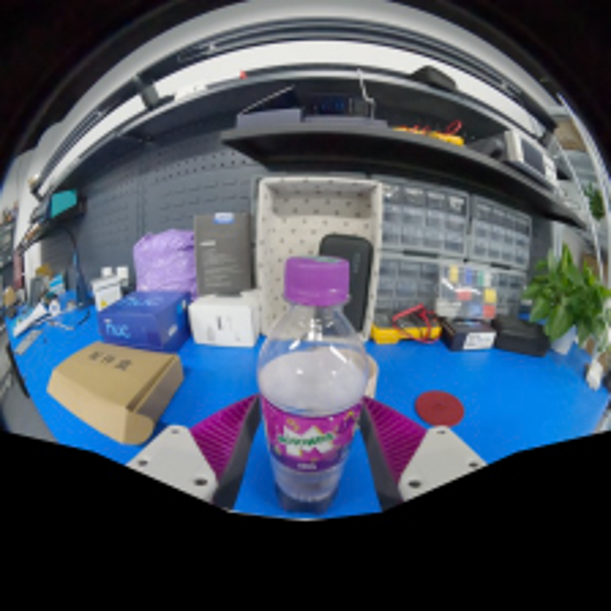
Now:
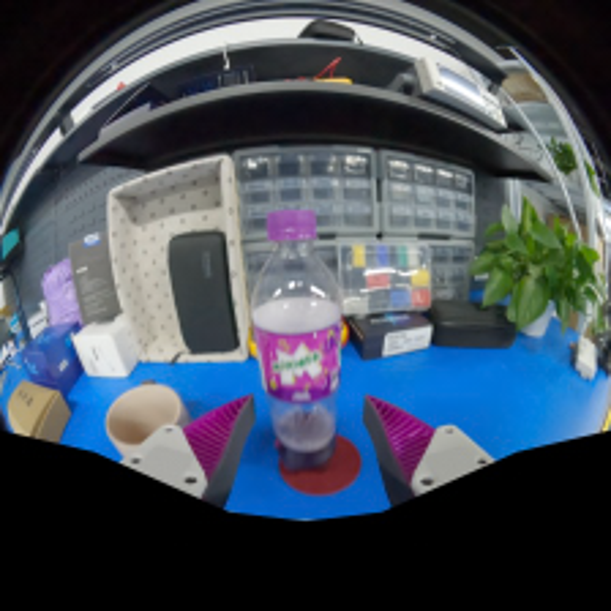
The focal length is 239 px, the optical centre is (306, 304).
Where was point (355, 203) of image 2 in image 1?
[453, 233]
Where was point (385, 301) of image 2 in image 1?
[466, 310]
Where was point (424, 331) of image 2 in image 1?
[490, 335]
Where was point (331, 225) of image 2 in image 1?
[435, 247]
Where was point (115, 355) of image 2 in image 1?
[248, 327]
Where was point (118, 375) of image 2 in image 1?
[242, 345]
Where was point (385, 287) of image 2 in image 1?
[467, 300]
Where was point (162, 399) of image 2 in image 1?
hidden
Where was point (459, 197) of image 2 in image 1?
[520, 237]
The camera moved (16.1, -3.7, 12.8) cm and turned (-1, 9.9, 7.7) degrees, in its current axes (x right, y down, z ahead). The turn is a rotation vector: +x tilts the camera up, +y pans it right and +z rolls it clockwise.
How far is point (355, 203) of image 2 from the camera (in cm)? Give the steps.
In image 1: (453, 233)
Lens distortion: too large to triangulate
Depth by eye: about 43.1 cm
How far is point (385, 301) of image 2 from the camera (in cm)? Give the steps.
In image 1: (466, 310)
Lens distortion: too large to triangulate
Depth by eye: about 43.4 cm
